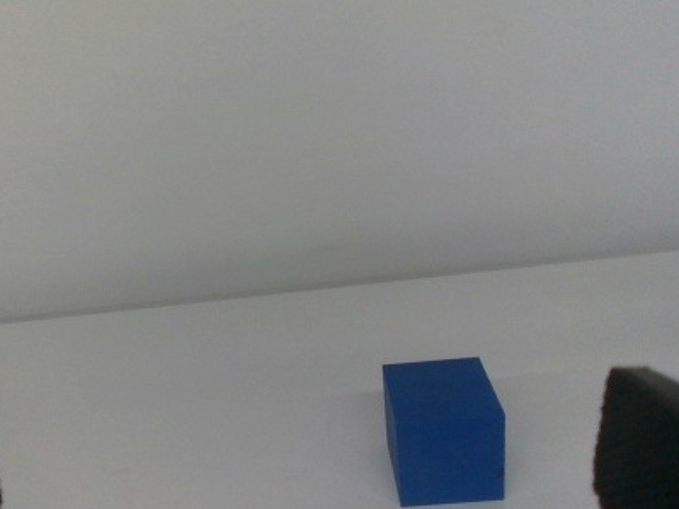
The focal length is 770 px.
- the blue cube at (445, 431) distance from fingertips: 0.251 meters.
